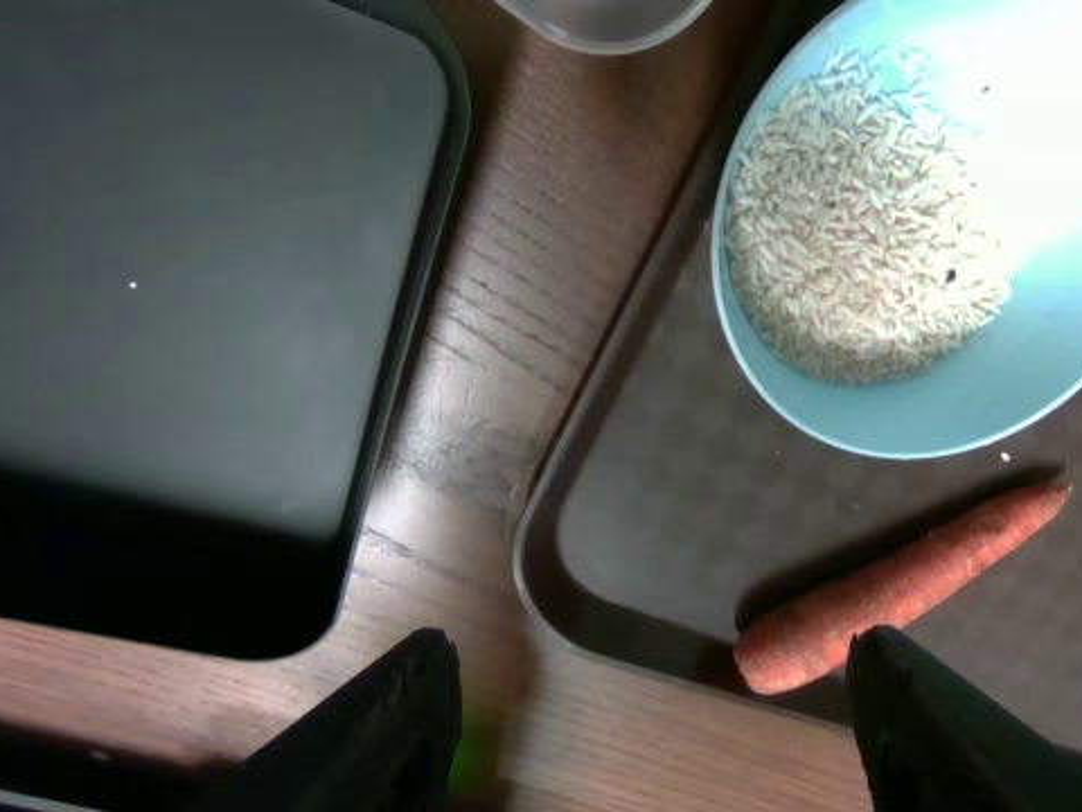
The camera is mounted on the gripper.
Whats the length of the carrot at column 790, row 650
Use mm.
128mm
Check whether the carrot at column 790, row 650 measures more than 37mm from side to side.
no
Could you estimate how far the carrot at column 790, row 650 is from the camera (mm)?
253mm
